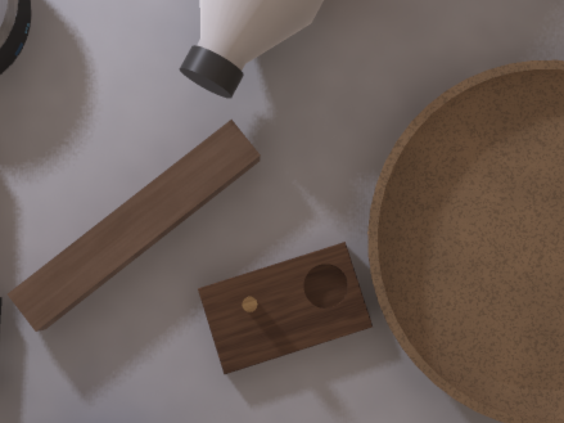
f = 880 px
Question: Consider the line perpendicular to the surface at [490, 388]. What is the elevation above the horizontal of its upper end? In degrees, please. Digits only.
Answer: 59

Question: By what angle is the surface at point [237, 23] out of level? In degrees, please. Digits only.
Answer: 30

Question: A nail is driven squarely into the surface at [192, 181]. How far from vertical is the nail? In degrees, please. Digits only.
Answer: 0

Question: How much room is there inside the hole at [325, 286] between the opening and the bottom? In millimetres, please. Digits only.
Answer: 7

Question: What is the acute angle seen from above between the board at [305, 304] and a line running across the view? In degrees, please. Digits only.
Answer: 18

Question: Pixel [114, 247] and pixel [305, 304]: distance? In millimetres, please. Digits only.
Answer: 102

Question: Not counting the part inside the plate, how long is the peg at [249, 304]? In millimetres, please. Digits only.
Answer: 21

